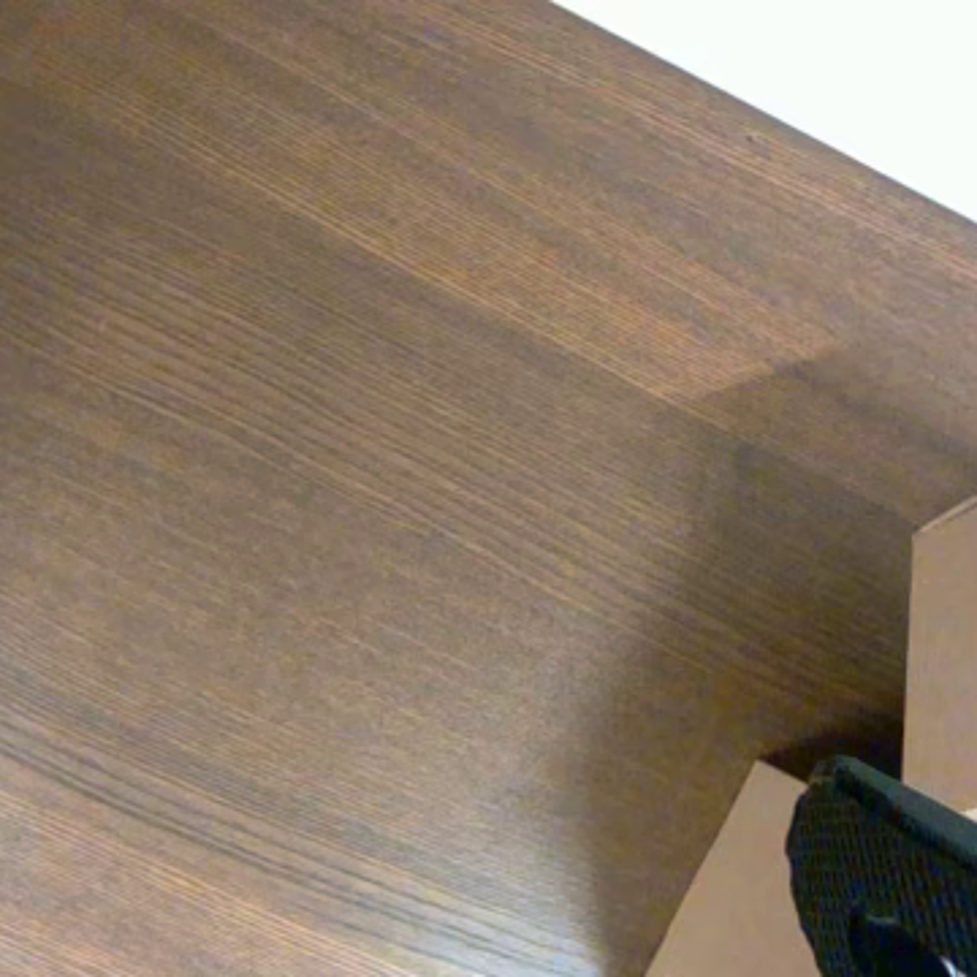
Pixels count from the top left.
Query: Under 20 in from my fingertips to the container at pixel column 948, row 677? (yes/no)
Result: yes
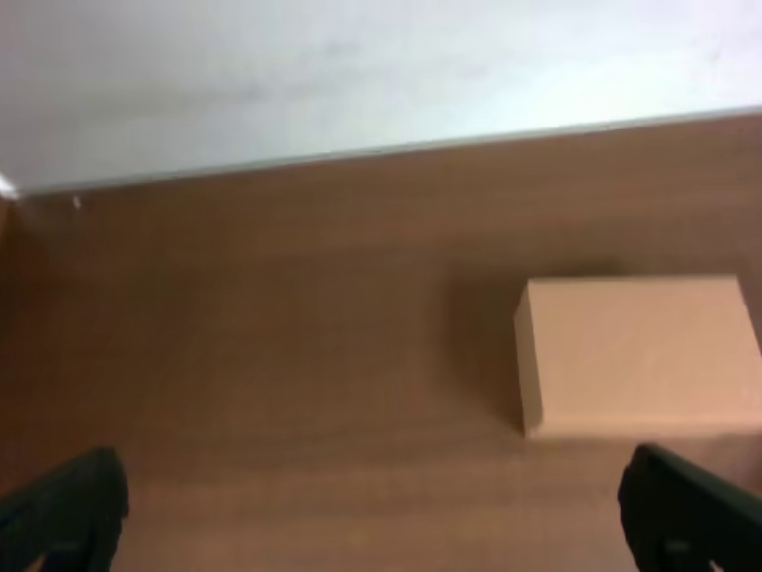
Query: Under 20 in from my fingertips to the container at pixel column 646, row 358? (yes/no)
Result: yes
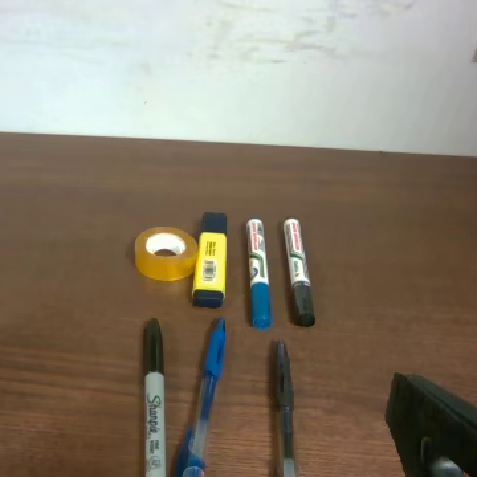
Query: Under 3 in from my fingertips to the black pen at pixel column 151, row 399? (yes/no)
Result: no
